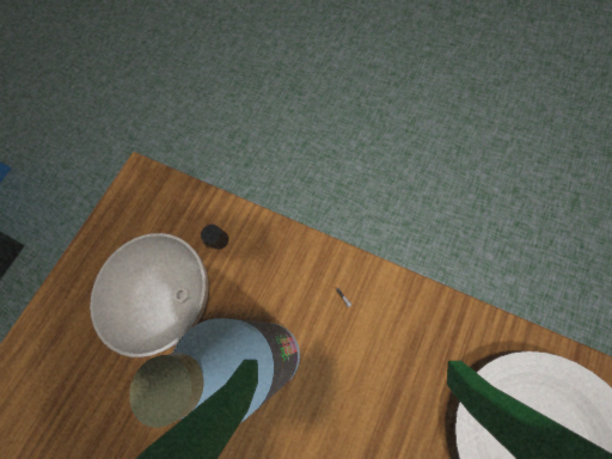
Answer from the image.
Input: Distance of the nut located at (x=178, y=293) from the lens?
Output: 364 millimeters
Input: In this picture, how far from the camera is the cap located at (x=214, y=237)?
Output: 359 millimeters
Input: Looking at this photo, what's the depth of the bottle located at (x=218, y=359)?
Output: 173 millimeters
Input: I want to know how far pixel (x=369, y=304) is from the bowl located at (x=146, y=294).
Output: 264 millimeters
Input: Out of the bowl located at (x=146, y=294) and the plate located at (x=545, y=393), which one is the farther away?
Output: the bowl
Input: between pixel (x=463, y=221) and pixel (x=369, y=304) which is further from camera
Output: pixel (x=463, y=221)
